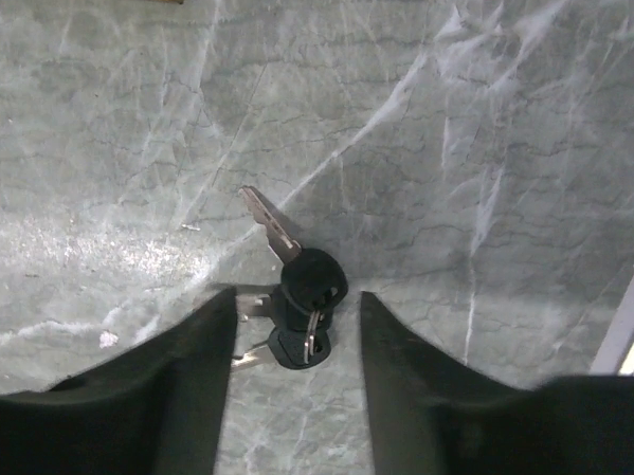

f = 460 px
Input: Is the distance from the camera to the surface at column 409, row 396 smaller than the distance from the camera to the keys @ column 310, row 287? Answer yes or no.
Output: Yes.
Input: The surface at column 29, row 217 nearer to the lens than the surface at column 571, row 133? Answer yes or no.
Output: No.
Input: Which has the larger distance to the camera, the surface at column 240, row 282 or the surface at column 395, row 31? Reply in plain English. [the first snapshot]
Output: Comparing how far the surface at column 240, row 282 and the surface at column 395, row 31 are from the camera, the farther is the surface at column 240, row 282.
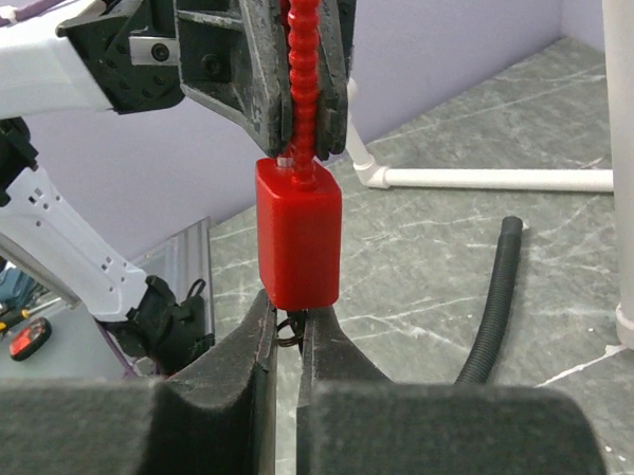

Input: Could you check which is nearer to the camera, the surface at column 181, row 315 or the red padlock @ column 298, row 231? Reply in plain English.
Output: Of the surface at column 181, row 315 and the red padlock @ column 298, row 231, the shallower in depth is the red padlock @ column 298, row 231.
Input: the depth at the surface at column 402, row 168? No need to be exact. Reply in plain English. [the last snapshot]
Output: The surface at column 402, row 168 has a depth from the camera of 0.72m.
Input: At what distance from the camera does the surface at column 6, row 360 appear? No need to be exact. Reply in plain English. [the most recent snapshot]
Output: The surface at column 6, row 360 is at a depth of 0.85m.
